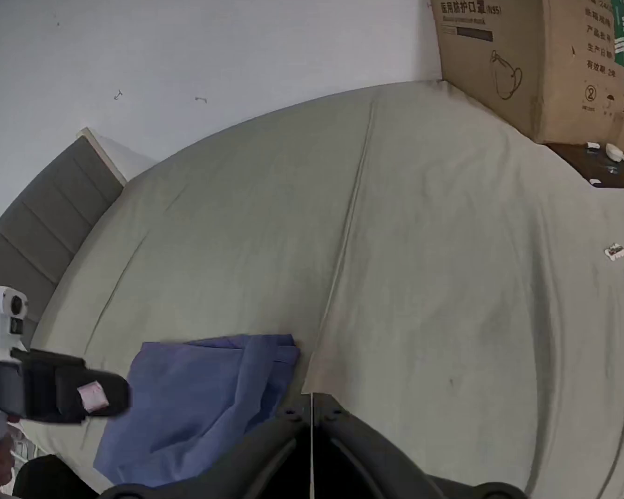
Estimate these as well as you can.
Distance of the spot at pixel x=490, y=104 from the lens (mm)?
The spot at pixel x=490, y=104 appears at a camera distance of 554 mm.

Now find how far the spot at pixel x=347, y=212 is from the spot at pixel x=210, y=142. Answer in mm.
The vector from the spot at pixel x=210, y=142 to the spot at pixel x=347, y=212 has a length of 794 mm.

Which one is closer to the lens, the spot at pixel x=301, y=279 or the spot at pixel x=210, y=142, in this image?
Between the spot at pixel x=301, y=279 and the spot at pixel x=210, y=142, the one more in the foreground is the spot at pixel x=301, y=279.

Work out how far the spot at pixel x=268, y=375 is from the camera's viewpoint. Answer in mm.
From the viewpoint of this photo, the spot at pixel x=268, y=375 is 228 mm away.

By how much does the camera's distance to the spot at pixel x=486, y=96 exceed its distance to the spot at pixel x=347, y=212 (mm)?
The depth gap between the spot at pixel x=347, y=212 and the farther spot at pixel x=486, y=96 is 182 mm.

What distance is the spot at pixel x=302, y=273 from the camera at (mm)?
The camera's distance to the spot at pixel x=302, y=273 comes out to 325 mm.

